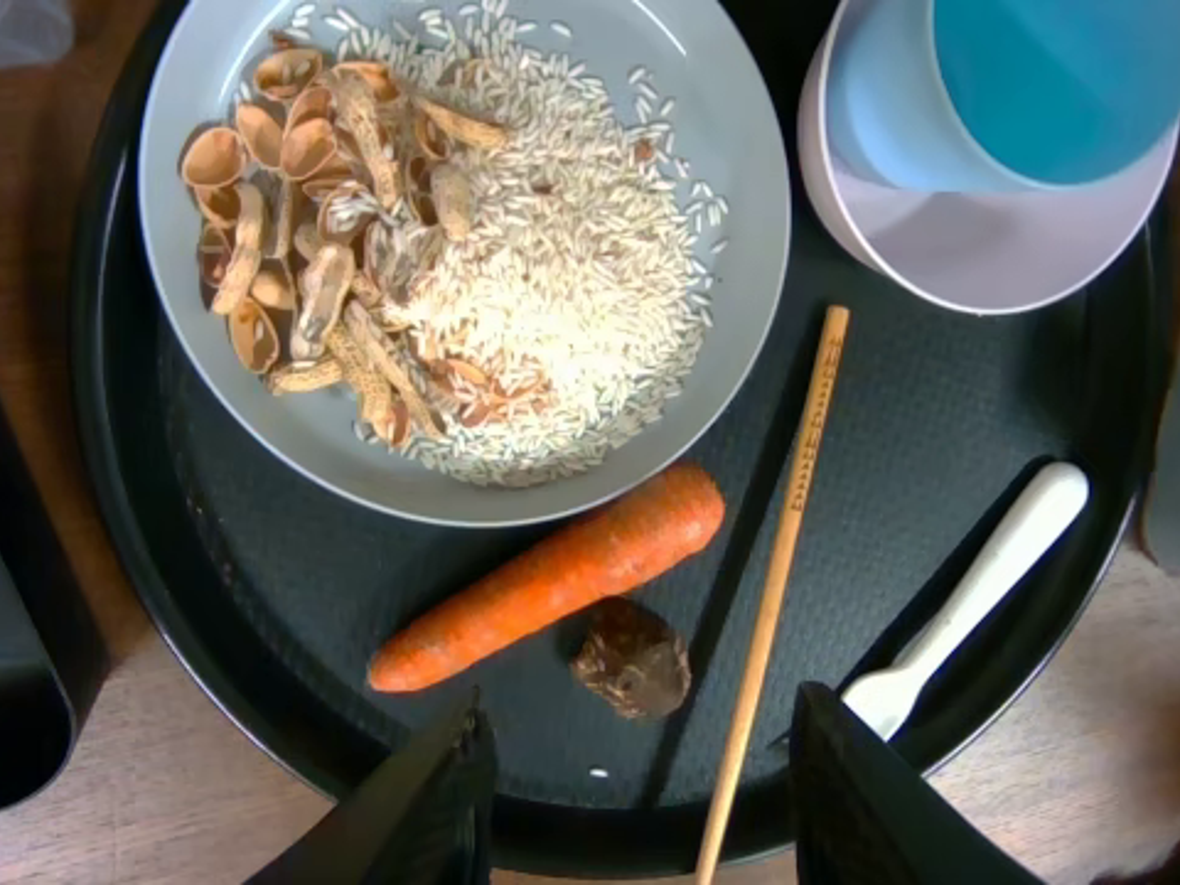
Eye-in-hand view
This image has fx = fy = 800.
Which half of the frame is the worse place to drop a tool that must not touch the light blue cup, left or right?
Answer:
right
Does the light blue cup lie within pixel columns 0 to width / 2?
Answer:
no
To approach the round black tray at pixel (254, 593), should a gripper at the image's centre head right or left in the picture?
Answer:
left
